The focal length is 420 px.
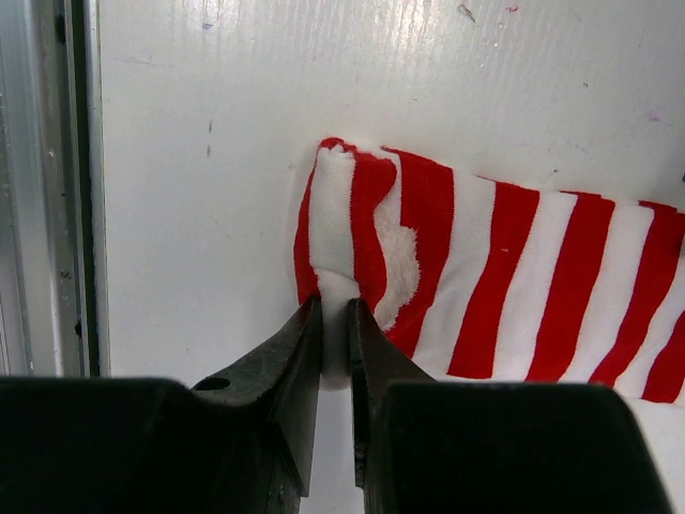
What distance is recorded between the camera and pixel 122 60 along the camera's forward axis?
0.126m

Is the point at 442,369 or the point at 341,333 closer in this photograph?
the point at 341,333

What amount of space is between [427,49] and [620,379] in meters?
0.163

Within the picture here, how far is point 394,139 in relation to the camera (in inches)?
5.59

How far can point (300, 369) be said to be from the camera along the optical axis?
9.3 cm

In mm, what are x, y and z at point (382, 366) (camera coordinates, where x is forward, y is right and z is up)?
(85, 6, -23)

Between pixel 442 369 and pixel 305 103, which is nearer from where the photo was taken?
pixel 305 103

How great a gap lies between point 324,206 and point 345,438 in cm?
10.6

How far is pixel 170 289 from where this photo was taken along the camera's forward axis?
0.500ft

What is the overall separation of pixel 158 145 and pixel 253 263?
50 millimetres

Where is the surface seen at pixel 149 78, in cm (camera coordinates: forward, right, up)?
(12.8, -6.2, 5.4)

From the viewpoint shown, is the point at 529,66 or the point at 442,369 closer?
the point at 529,66

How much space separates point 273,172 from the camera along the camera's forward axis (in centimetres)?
14.2

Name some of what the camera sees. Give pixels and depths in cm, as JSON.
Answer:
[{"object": "striped sock", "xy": [514, 289], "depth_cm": 16.3}]

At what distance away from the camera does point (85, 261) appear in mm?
148

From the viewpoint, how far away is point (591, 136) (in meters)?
0.148

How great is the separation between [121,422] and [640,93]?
17.8 cm

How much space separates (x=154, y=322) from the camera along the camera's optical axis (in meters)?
0.156
